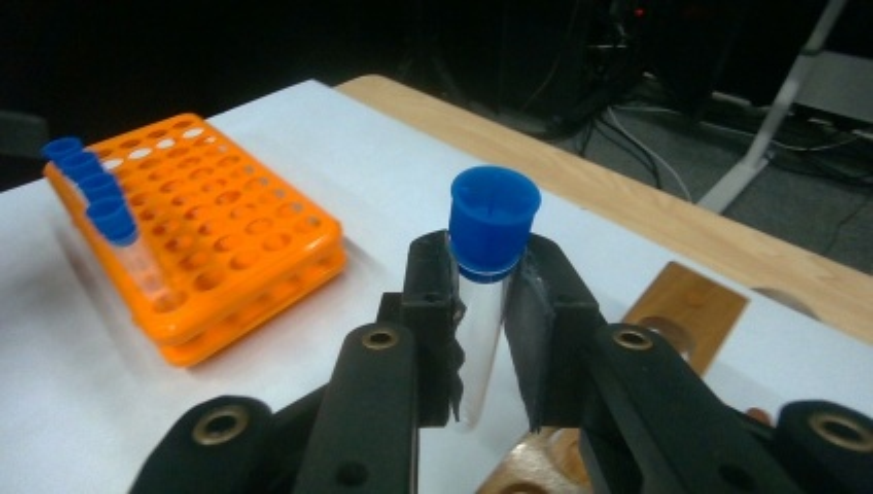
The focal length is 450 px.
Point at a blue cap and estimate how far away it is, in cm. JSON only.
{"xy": [108, 210], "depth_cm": 19.6}
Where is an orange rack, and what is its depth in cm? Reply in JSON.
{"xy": [243, 241], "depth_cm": 28.0}
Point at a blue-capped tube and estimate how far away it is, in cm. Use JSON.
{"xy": [495, 194], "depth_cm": 7.1}
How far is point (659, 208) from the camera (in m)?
0.40
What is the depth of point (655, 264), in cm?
32.2
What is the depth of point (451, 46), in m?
1.52
